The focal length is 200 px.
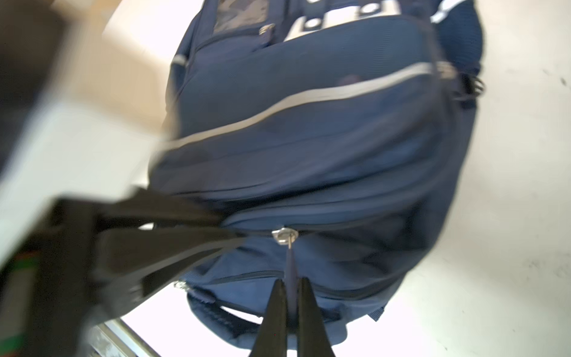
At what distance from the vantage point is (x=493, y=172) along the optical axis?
0.229 metres

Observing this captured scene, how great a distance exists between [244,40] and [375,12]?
5.68 inches

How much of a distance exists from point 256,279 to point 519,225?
0.910 ft

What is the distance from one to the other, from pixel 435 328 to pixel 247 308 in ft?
0.629

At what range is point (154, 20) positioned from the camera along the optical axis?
0.433 metres

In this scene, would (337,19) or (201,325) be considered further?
(201,325)

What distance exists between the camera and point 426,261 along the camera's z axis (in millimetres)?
223

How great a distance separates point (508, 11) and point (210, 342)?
0.552m

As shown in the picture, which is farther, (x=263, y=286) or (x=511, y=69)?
(x=511, y=69)

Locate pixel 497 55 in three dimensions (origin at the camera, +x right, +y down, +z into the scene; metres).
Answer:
(0.270, -0.146, 0.254)

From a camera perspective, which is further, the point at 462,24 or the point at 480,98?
the point at 480,98

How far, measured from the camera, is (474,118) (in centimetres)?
22.0

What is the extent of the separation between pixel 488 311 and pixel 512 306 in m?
0.023

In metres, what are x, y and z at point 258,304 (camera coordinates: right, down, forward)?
(-0.026, 0.112, 0.196)

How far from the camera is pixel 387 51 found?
145mm

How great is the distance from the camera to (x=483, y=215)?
22.2cm

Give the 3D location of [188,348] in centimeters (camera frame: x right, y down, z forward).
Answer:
(-11.9, 19.5, 25.5)

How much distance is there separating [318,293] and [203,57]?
0.284 m

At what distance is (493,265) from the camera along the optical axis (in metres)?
0.210

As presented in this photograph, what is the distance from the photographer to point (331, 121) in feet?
0.441

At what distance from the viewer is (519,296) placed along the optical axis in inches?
7.89

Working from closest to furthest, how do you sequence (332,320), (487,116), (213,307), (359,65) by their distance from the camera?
(359,65) < (332,320) < (213,307) < (487,116)

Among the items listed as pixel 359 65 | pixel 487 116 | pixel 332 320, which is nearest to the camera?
pixel 359 65
